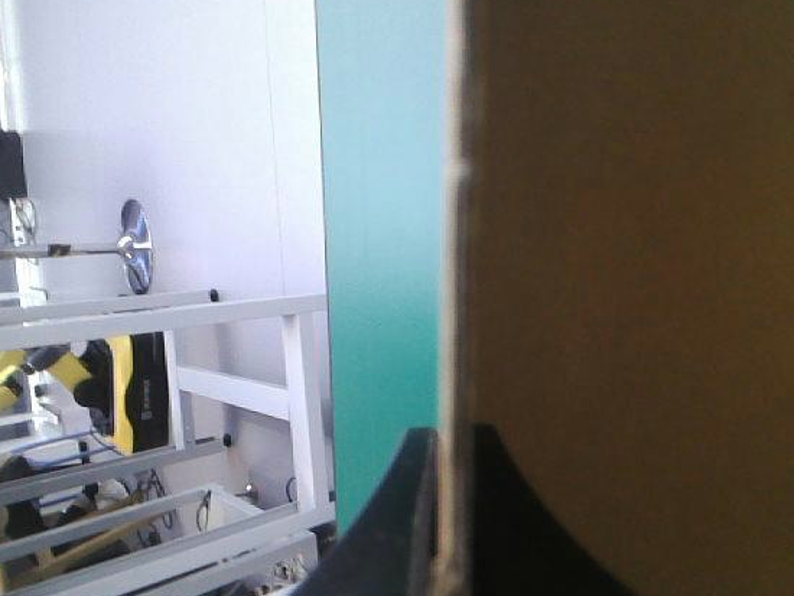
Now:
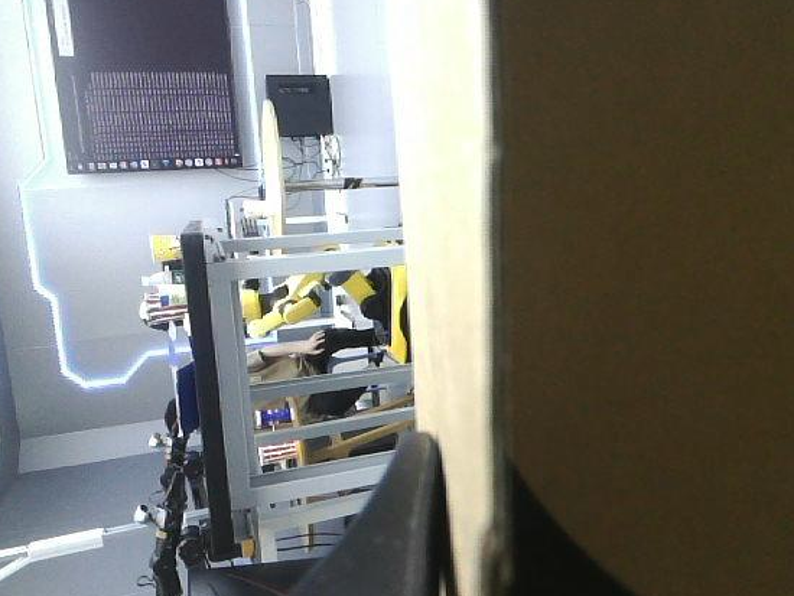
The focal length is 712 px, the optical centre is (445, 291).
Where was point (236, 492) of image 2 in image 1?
out of view
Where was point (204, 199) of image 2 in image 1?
out of view
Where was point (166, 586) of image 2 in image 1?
out of view
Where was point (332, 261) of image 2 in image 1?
[54, 334]
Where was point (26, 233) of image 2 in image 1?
out of view
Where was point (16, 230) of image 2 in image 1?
out of view
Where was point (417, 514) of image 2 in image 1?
on the gripper
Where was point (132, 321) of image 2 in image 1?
out of view
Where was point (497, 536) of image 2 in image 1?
on the gripper
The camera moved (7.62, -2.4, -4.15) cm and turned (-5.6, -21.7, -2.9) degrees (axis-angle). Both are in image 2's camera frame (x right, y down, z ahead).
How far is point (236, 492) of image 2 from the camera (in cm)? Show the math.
In image 1: out of view, so can't triangulate
Depth ≈ 201.0 cm
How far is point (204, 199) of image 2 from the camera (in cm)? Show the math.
In image 1: out of view, so can't triangulate
Depth ≈ 631.8 cm
